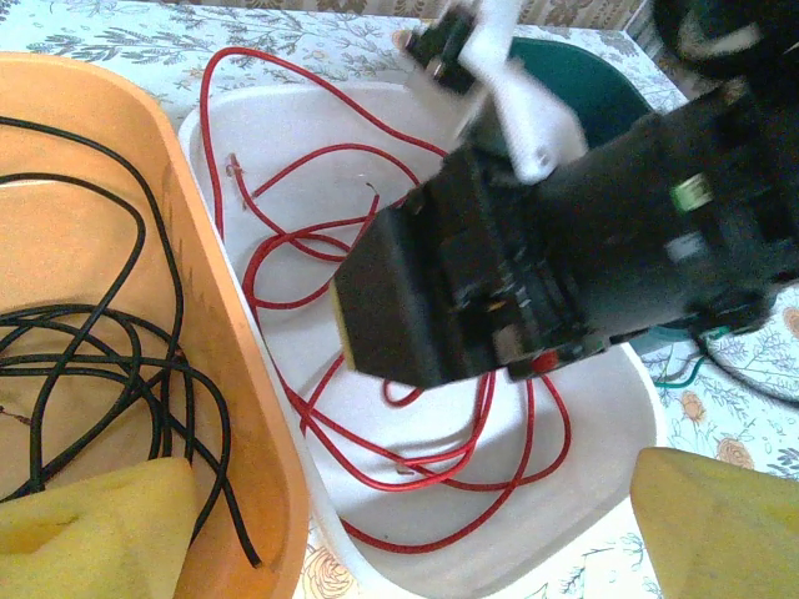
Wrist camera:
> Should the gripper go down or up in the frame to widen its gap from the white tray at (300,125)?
down
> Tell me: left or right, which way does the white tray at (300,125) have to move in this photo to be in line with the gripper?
right
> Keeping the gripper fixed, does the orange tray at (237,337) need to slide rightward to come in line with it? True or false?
true
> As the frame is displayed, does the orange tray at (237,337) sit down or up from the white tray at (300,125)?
down
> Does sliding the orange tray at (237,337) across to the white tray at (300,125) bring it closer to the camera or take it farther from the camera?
farther
